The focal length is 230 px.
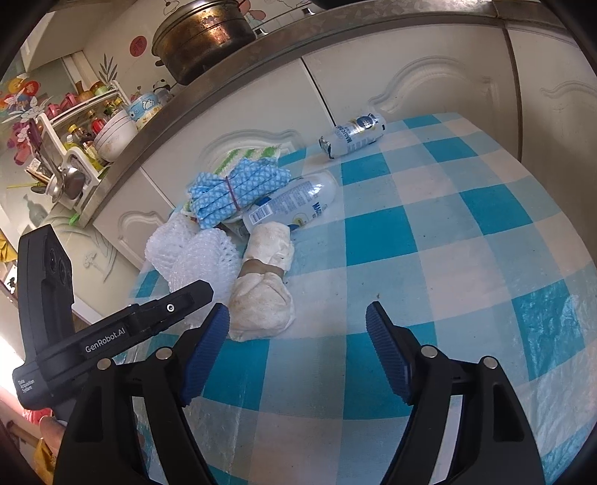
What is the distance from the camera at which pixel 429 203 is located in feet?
0.586

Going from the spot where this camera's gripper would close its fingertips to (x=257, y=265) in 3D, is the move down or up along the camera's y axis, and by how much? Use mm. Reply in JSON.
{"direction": "up", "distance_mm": 23}

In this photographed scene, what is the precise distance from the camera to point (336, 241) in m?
0.197

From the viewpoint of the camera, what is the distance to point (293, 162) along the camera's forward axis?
1.155ft

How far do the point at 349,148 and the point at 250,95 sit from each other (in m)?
0.196

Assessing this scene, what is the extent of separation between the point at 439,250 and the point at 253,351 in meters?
0.157

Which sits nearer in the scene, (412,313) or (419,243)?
(412,313)

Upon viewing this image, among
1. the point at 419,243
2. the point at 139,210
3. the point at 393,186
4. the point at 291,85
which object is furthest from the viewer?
the point at 139,210

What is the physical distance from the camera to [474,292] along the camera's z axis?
0.375 feet

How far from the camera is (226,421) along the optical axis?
0.124m

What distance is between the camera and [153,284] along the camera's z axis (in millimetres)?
297

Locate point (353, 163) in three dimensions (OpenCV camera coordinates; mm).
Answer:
(66, -105, 273)

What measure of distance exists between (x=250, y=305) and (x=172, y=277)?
0.300ft

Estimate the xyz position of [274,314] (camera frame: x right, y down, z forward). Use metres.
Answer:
(-0.016, 0.043, 0.140)

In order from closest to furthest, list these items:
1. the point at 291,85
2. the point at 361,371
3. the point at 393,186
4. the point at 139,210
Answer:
1. the point at 361,371
2. the point at 393,186
3. the point at 291,85
4. the point at 139,210

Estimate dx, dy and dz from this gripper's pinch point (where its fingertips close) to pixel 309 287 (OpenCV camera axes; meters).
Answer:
(0.005, -0.005, 0.049)

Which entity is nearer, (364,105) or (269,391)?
(269,391)

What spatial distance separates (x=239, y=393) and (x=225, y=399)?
0.57 inches

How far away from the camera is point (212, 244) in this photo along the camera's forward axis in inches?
7.35

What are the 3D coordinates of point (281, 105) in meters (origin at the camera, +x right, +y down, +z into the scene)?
(-0.032, -0.236, 0.330)

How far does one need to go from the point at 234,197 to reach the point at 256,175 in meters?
0.029

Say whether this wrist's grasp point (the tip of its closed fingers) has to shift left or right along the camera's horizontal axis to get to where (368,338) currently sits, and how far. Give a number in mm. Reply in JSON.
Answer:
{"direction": "right", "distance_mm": 41}

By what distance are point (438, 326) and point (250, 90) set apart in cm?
39.9

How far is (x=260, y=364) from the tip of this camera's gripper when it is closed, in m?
0.060

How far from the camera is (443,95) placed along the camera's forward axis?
276mm

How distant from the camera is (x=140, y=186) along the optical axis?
45.1 centimetres

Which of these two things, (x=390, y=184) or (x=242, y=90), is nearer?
(x=390, y=184)
